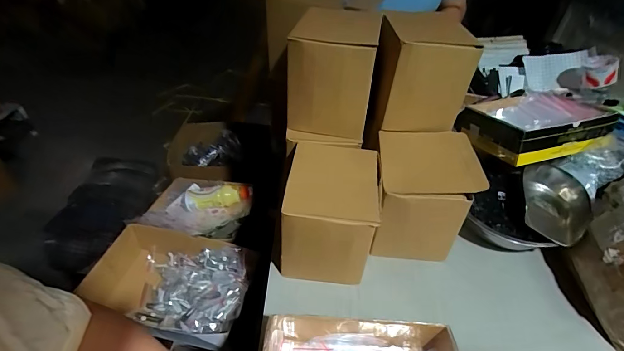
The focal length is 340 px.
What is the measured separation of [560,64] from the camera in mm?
1073

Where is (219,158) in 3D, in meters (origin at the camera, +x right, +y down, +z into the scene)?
(-0.359, -0.064, 1.361)

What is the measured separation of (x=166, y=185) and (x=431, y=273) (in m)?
0.925

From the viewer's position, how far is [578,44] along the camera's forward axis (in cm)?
116.4

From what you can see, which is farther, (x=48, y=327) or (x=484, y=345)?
(x=484, y=345)

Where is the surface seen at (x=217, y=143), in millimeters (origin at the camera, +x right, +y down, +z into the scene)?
(-376, -126, 1398)

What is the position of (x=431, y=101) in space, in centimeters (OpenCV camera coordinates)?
(20.9, -12.8, 59.1)

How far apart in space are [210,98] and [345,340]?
2.227 m

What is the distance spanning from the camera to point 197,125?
4.679ft

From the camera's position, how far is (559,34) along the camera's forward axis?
4.261ft

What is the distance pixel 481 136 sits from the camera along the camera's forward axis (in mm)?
714

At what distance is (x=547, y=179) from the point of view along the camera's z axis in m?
0.669

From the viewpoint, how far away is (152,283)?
856mm

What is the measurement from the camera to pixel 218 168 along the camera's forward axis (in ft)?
4.114

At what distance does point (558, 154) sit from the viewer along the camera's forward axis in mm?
662

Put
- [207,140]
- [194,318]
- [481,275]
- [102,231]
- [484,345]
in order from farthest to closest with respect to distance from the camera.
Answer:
[207,140] → [102,231] → [194,318] → [481,275] → [484,345]

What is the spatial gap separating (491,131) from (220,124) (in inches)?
41.40

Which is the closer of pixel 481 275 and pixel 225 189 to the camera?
pixel 481 275

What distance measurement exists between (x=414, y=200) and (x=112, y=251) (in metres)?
0.701

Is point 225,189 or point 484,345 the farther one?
point 225,189

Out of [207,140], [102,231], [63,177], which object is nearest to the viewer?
[102,231]

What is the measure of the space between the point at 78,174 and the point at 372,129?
1.993m

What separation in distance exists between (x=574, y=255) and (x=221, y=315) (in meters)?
0.709
